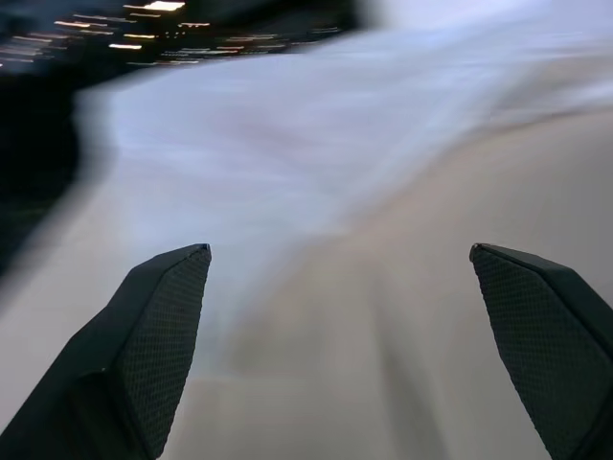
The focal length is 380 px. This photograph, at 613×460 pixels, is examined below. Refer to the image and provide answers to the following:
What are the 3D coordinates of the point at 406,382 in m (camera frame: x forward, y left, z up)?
(0.151, -0.041, -0.060)

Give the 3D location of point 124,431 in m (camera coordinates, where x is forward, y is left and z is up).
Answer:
(0.061, 0.029, -0.033)

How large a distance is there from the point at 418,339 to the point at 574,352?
0.336ft

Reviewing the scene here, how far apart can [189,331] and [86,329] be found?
2.6 cm

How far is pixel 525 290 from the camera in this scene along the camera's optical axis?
0.079 meters

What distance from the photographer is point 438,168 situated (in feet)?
0.861

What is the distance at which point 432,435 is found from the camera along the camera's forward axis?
130mm

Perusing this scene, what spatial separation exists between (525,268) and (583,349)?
0.021 metres

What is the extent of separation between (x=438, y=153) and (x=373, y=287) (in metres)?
0.129

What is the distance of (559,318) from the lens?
68mm

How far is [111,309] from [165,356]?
0.014m

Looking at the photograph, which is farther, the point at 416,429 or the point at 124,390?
the point at 416,429

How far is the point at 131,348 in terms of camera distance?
0.061 m

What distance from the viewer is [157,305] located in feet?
0.229

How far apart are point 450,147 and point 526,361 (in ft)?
0.732

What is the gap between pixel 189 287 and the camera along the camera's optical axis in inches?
3.45

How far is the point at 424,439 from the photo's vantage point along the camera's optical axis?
0.130 m

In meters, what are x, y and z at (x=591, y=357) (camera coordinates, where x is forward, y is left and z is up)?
(0.060, -0.047, -0.020)

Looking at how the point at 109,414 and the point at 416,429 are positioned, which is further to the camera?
the point at 416,429

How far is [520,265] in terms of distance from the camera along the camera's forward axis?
82 mm
